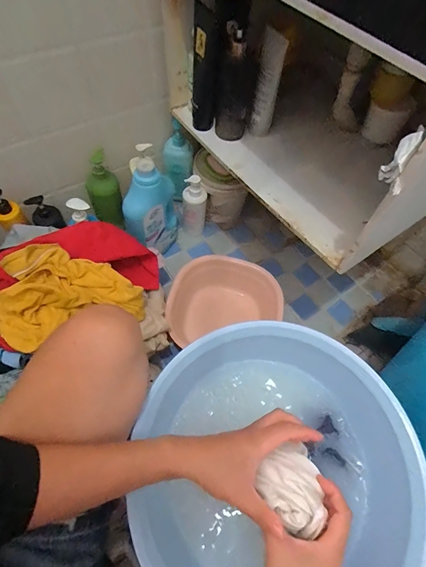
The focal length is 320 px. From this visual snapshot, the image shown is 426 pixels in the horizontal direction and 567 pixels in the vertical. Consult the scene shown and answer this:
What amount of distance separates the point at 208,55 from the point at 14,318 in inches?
24.21

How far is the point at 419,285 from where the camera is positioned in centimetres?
94.8

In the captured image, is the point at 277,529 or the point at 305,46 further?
the point at 305,46

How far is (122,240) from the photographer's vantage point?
2.366ft

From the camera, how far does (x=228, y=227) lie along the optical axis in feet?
3.40

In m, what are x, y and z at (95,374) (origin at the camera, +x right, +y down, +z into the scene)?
(-0.130, 0.101, 0.349)

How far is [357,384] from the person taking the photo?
0.56m

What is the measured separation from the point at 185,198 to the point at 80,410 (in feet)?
2.17

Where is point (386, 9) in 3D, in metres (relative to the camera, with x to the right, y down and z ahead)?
(0.374, -0.591, 0.681)

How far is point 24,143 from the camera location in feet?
2.35

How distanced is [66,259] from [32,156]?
0.32 meters

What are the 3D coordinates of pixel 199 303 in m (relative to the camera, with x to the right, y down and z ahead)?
(-0.038, 0.055, 0.875)

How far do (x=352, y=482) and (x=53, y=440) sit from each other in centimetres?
45.3

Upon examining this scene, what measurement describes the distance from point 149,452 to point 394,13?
963mm

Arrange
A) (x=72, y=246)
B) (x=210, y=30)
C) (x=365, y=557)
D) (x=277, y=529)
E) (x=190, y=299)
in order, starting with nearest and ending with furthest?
(x=277, y=529) < (x=365, y=557) < (x=210, y=30) < (x=72, y=246) < (x=190, y=299)

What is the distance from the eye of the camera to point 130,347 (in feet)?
1.22

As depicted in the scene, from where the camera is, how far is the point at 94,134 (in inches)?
30.98

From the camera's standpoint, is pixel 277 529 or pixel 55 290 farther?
pixel 55 290

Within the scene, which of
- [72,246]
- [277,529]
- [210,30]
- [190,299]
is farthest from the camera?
[190,299]

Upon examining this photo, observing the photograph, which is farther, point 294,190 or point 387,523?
point 294,190

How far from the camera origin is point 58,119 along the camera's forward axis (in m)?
0.72

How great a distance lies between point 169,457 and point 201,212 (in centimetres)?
70.1

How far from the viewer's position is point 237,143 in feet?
2.35
